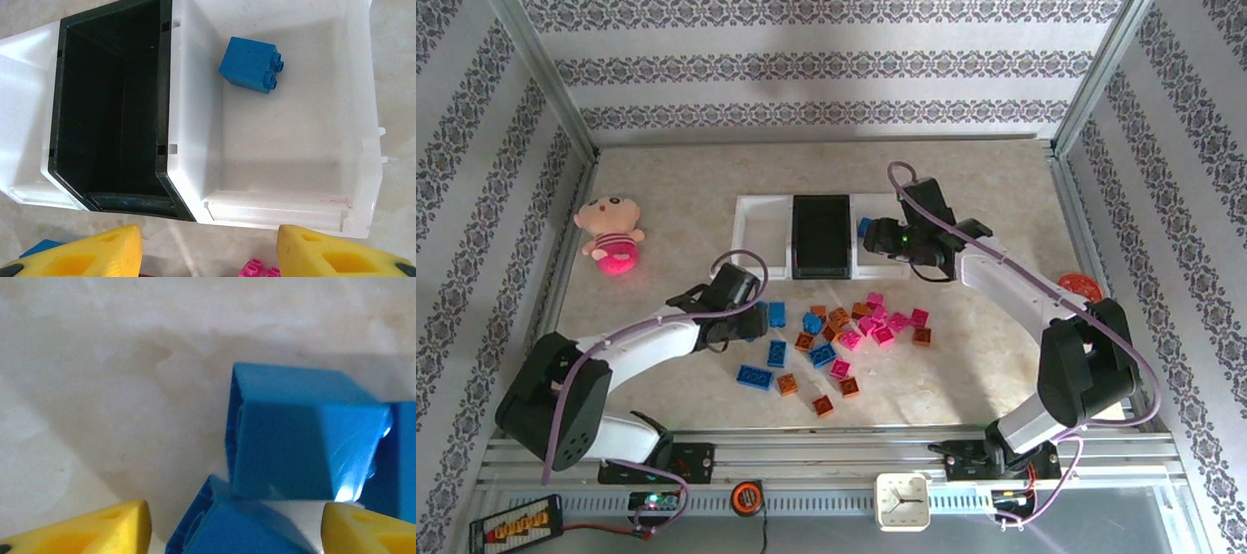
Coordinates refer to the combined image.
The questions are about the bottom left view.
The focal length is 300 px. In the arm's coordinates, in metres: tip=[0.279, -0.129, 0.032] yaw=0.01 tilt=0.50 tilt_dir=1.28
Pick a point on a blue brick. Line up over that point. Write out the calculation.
Blue brick: pixel (246, 550)
Going straight down, the gripper lands at: (236, 516)
Offset right in the picture ~ 0.001 m
Offset up in the picture ~ -0.005 m
Picture right, in the arm's axes = (cos(yaw), sin(yaw)) = (cos(0.01), sin(0.01)) = (1.000, 0.010)
Picture up, in the arm's axes = (-sin(yaw), cos(yaw)) = (-0.010, 1.000)
Move = offset right * picture right + offset up * picture up = 0.001 * (1.000, 0.010) + (-0.005) * (-0.010, 1.000) = (0.001, -0.005) m
New position = tip + move = (0.279, -0.129) + (0.001, -0.005) = (0.280, -0.134) m
Distance to move = sqrt(0.001**2 + (-0.005)**2) = 0.005 m
Lined up to begin with (within 0.02 m)? 0.005 < 0.02, so yes
